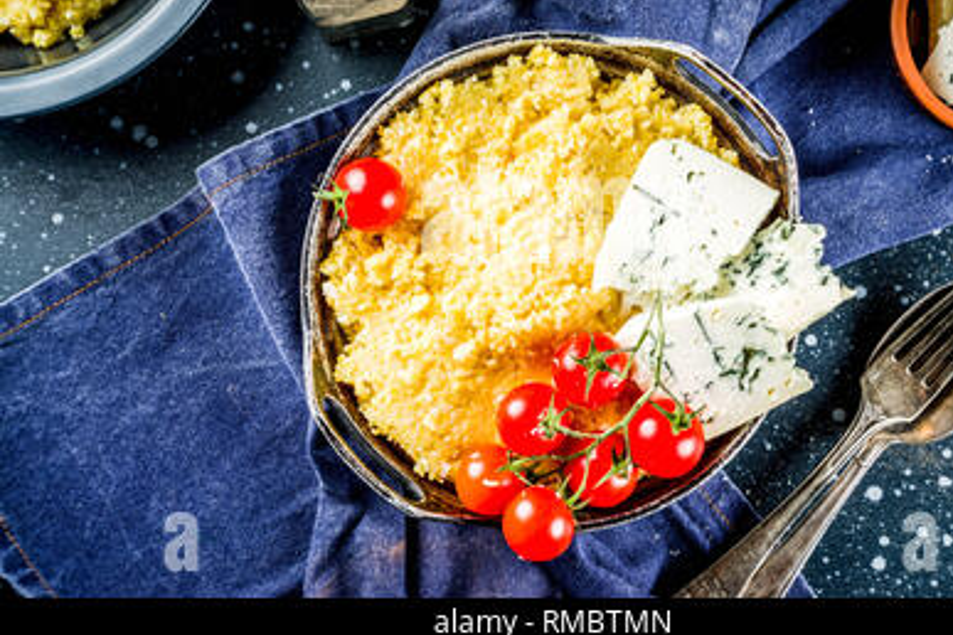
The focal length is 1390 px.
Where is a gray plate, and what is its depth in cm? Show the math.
Location: (360, 141)
Edge pixels: (341, 456), (705, 57)
Size in pixels = √((705 − 341)² + (456 − 57)²) = 540 px
Physical size ≈ 20.5 cm
Depth = focal length × physical size / size in pixels = 1390 × 20.5 / 540 = 52.8 cm
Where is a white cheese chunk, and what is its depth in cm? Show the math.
Location: (678, 225)
Edge pixels: (594, 289), (739, 171)
Size in pixels = √((739 − 594)² + (289 − 171)²) = 187 px
Physical size ≈ 6.8 cm
Depth = focal length × physical size / size in pixels = 1390 × 6.8 / 187 = 50.5 cm
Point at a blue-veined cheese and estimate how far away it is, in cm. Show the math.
Location: (715, 360)
Edge pixels: (621, 328), (808, 390)
Size in pixels = √((808 − 621)² + (390 − 328)²) = 197 px
Physical size ≈ 7.1 cm
Depth = focal length × physical size / size in pixels = 1390 × 7.1 / 197 = 50.1 cm
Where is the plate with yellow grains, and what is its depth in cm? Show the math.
Location: (557, 286)
Edge pixels: (321, 424), (784, 143)
Size in pixels = √((784 − 321)² + (424 − 143)²) = 542 px
Physical size ≈ 19.8 cm
Depth = focal length × physical size / size in pixels = 1390 × 19.8 / 542 = 50.8 cm
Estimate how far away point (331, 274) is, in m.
0.520
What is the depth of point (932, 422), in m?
0.584
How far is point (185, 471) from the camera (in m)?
0.578
